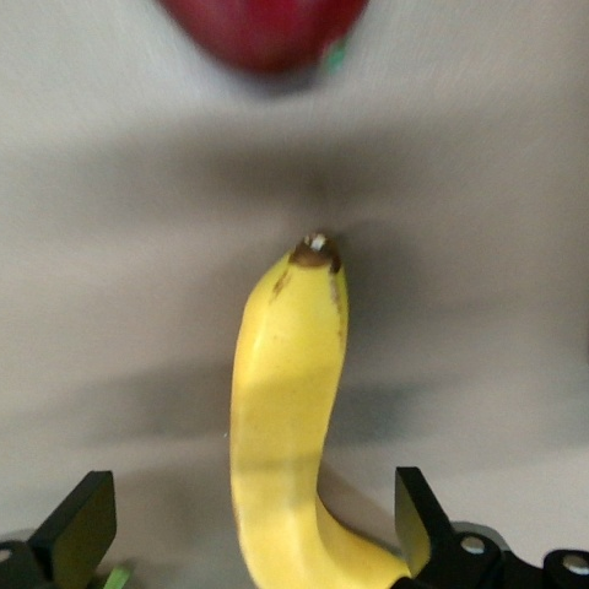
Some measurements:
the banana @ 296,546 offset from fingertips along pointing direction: 1.2cm
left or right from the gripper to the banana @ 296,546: right
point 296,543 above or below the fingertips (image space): below
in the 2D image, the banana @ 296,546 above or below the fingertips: below
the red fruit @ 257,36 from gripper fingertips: 13.5cm
